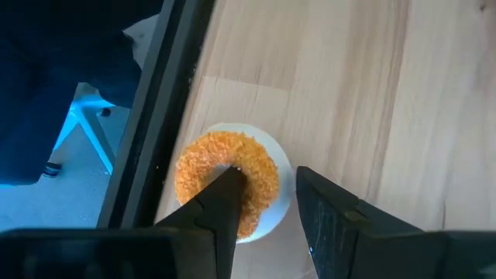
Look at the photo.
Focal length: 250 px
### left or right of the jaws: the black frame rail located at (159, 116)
left

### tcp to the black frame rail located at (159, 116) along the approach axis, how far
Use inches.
1.1 inches

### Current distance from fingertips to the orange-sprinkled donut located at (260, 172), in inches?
0.6 inches

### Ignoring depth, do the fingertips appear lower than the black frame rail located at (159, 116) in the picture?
yes

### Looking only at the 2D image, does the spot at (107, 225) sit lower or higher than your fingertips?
lower

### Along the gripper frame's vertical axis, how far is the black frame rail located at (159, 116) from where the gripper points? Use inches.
up 0.8 inches

